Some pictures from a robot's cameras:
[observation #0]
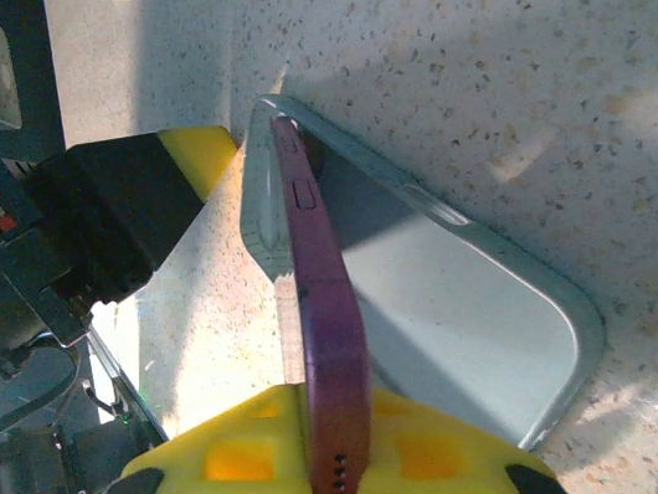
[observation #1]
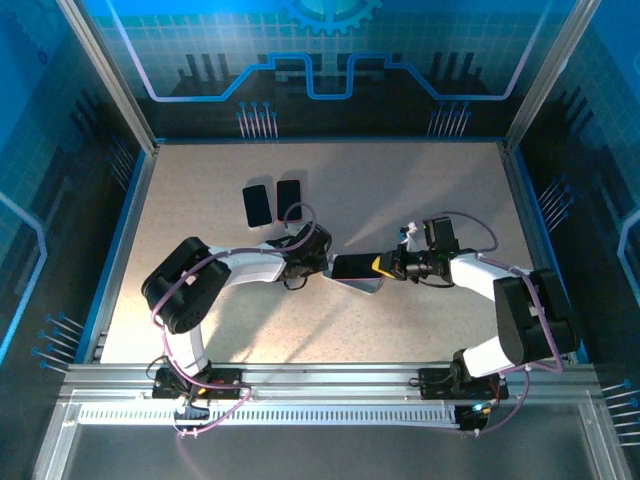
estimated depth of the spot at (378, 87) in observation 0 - 14.9 cm
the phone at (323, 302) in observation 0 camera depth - 6.7 cm
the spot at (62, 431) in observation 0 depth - 47.3 cm
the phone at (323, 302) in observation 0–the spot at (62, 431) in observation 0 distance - 51.1 cm
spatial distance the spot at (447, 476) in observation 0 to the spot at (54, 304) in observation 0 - 15.2 cm
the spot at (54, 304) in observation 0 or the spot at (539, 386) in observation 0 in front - the spot at (539, 386) in observation 0
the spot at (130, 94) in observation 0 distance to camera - 36.1 cm
